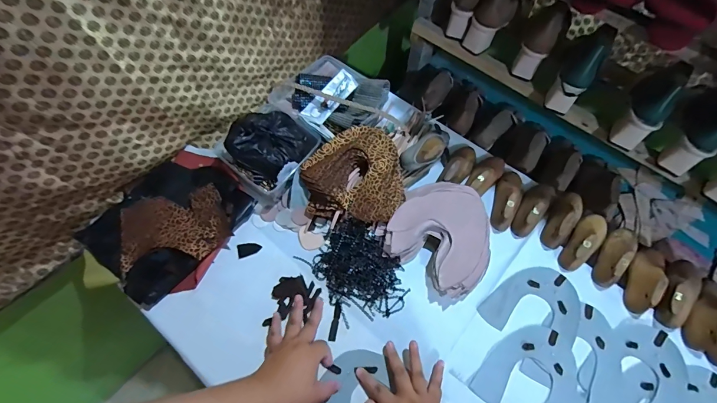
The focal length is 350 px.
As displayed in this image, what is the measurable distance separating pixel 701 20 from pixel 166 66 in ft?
2.608

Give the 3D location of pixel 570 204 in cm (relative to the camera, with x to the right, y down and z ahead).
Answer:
(41.4, 0.5, 67.4)

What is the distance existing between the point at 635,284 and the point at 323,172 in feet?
1.958

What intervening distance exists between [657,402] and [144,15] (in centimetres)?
98.8

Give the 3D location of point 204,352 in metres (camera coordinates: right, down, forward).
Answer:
(-0.282, 0.277, 0.633)

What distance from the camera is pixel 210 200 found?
642 mm

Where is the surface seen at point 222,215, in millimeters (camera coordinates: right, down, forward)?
(-249, 25, 633)

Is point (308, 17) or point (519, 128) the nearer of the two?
point (308, 17)

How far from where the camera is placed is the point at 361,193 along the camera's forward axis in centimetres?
63.5

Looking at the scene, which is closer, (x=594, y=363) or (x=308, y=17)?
(x=594, y=363)

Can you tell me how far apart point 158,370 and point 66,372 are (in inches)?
14.75

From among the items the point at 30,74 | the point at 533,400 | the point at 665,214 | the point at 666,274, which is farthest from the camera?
the point at 665,214

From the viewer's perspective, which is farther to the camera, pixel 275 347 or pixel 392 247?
pixel 392 247

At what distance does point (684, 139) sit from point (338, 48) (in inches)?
29.70

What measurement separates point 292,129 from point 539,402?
64.0 centimetres

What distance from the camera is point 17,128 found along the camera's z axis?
18.79 inches

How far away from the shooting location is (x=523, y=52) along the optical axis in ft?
2.281

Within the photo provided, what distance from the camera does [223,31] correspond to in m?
0.613

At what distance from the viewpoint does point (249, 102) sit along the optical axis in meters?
0.788

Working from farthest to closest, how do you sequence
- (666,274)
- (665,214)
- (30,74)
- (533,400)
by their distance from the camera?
1. (665,214)
2. (666,274)
3. (533,400)
4. (30,74)

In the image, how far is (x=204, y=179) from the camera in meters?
0.701

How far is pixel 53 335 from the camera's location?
83.1 centimetres

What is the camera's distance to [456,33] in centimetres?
75.5
